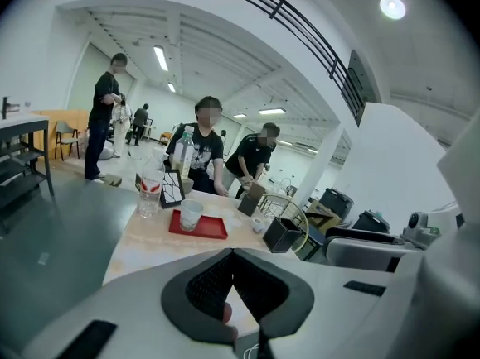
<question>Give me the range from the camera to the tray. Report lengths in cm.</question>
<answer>43.0cm</answer>
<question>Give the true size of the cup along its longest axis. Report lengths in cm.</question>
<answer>9.8cm</answer>
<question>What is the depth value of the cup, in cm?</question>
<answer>35.1cm</answer>
